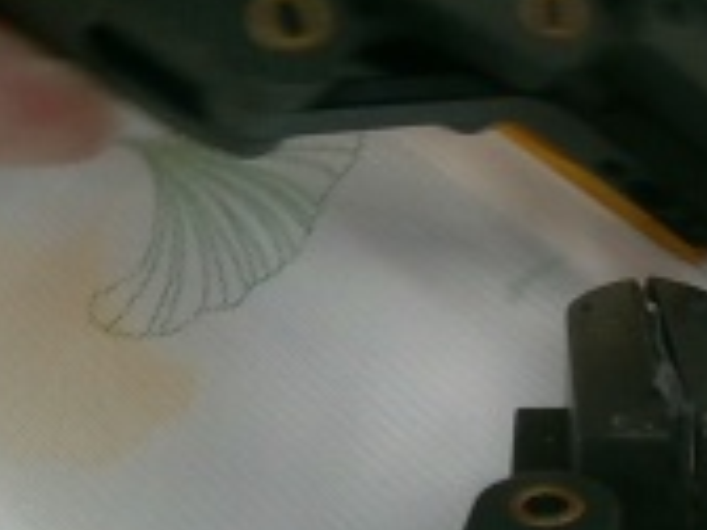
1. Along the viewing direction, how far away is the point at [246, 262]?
13.9 centimetres
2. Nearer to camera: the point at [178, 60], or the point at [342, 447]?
The point at [178, 60]
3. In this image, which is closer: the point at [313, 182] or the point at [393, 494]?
The point at [393, 494]
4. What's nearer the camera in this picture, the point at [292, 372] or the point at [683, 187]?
The point at [683, 187]
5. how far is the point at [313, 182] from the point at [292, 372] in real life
2.9 centimetres
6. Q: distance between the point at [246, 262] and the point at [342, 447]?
3.3 centimetres
